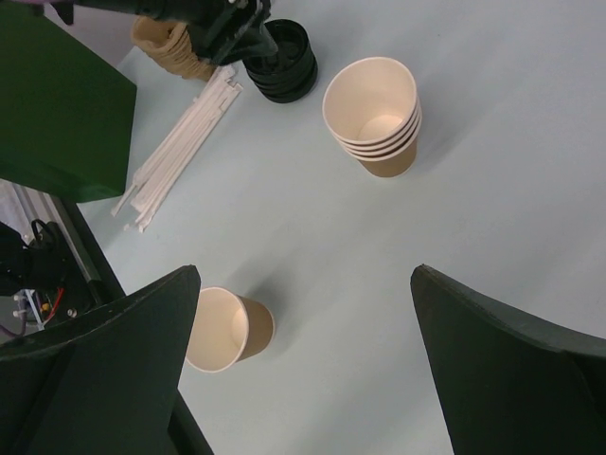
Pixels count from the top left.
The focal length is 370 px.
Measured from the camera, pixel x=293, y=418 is 0.425 m away.
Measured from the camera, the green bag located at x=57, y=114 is 0.510 m away.
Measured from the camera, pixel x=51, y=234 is 0.637 m away.
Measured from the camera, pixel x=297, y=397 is 0.429 m away.
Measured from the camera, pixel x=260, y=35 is 0.358 m away.
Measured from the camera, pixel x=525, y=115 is 0.410 m away.
